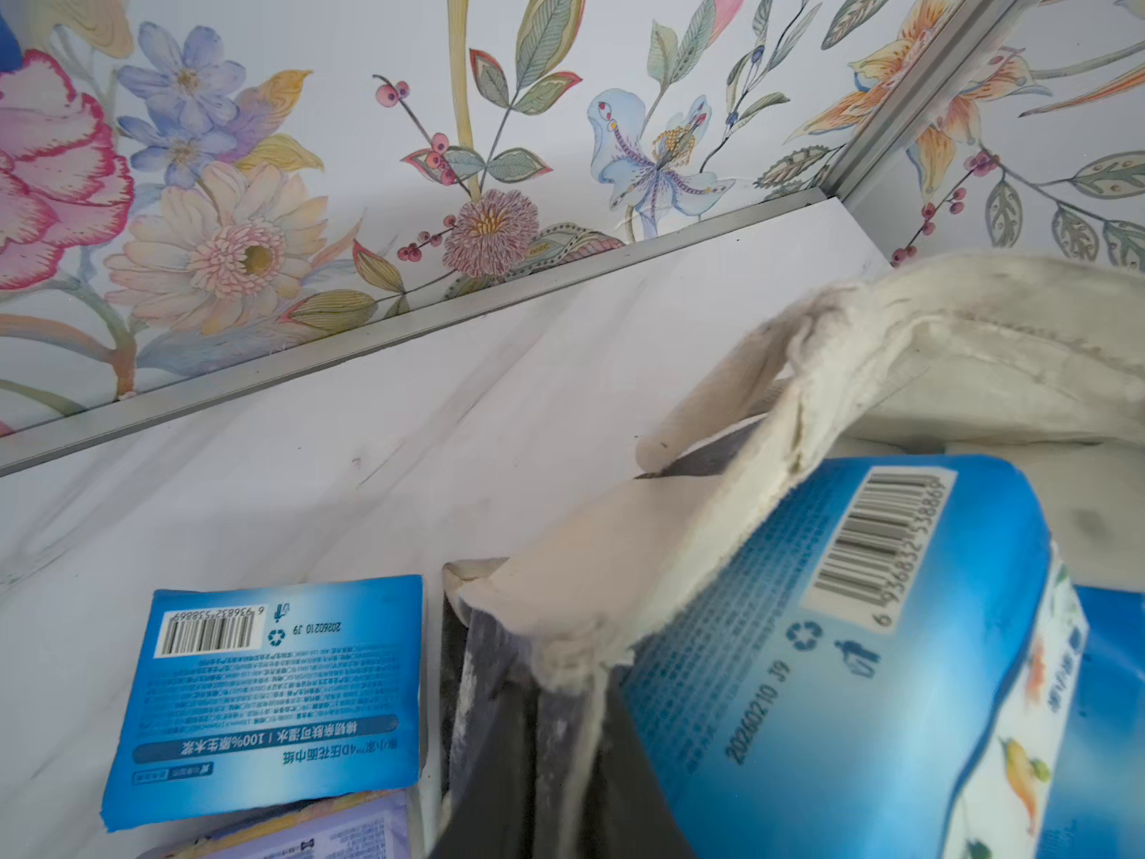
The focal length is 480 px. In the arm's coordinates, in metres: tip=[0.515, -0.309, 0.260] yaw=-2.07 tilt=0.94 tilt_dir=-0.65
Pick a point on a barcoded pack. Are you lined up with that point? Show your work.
Barcoded pack: pixel (848, 631)
Where the gripper would land if lowered straight down: (562, 691)
Offset right in the picture ≈ 0.060 m
Offset up in the picture ≈ 0.010 m
Picture right, in the arm's axes = (cos(yaw), sin(yaw)) = (cos(-2.07), sin(-2.07)) = (-0.479, -0.878)
Picture up, in the arm's axes = (-sin(yaw), cos(yaw)) = (0.878, -0.479)
Move = offset right × picture right + offset up × picture up = 0.060 × (-0.479, -0.878) + 0.010 × (0.878, -0.479) = (-0.020, -0.057) m
Target = tip + move = (0.515, -0.309) + (-0.020, -0.057) = (0.495, -0.366) m
Length of the move = √((-0.020)² + (-0.057)²) = 0.060 m
Lined up (within 0.02 m)? 0.060 ≥ 0.02, so no
